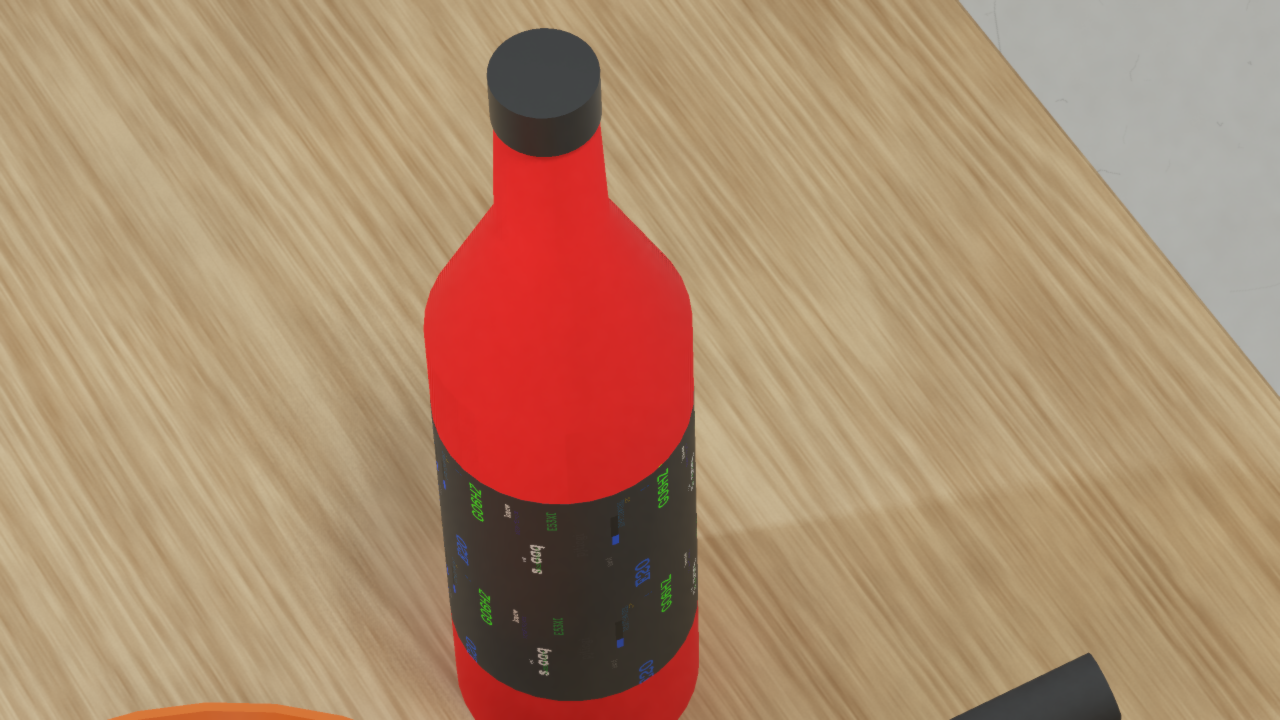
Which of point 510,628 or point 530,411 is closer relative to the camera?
point 530,411

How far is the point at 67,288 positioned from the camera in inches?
65.33

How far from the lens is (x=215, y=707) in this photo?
1516 mm

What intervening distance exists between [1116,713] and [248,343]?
332 millimetres

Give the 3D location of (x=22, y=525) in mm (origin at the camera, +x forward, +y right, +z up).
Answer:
(1608, -197, -53)

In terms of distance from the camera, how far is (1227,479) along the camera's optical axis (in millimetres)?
1608

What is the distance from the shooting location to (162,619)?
1.587m

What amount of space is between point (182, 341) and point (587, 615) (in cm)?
22.8

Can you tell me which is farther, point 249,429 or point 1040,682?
point 249,429

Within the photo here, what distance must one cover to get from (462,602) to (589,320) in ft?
0.511

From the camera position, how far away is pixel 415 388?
5.362 ft

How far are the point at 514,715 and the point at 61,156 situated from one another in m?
0.281

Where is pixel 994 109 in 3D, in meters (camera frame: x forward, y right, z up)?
(1.693, 0.119, 0.084)

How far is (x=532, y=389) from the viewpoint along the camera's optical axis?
139.3cm

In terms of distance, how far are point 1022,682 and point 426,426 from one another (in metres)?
0.212

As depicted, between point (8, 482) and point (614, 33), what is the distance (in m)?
0.264

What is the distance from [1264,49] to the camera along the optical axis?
262.3cm

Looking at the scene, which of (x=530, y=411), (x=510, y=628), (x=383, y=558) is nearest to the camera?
(x=530, y=411)

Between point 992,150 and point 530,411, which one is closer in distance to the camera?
point 530,411

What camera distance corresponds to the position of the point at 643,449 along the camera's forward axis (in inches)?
55.98

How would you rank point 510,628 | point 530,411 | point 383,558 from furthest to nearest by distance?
point 383,558
point 510,628
point 530,411

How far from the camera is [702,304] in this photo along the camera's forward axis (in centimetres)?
165.1

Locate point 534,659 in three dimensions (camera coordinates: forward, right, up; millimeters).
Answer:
(1503, -31, -89)
